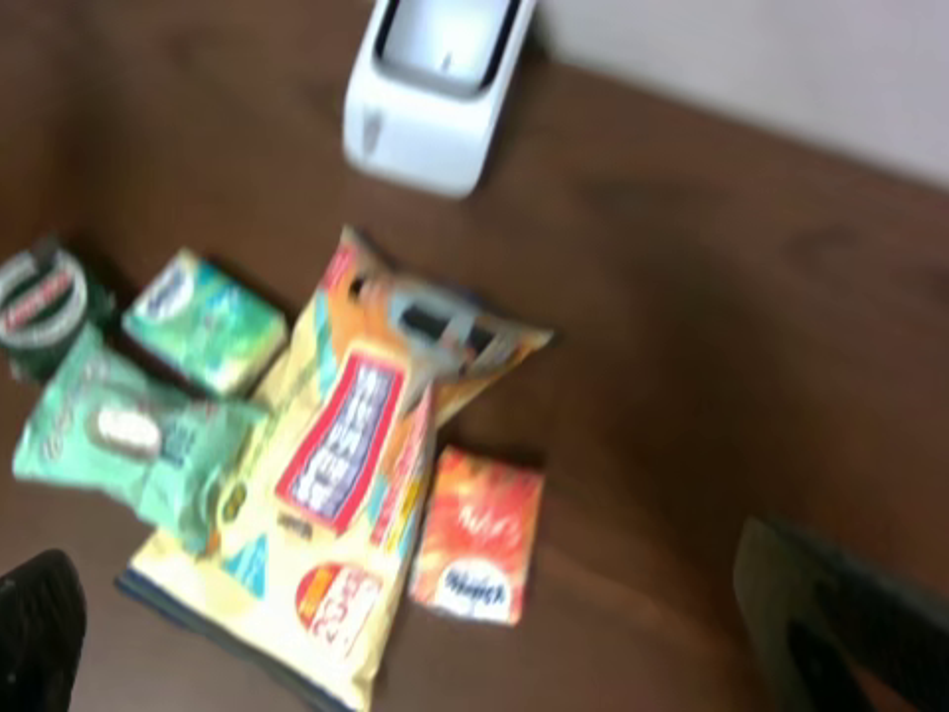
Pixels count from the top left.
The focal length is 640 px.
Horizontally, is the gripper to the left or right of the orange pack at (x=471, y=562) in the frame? left
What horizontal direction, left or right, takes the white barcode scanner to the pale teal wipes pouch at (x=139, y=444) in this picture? left
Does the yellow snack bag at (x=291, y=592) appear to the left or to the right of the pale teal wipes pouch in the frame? right
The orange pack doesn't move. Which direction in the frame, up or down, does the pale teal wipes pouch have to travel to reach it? down
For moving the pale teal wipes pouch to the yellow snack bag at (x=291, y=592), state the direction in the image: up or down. down
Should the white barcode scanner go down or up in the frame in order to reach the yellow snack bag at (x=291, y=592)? down
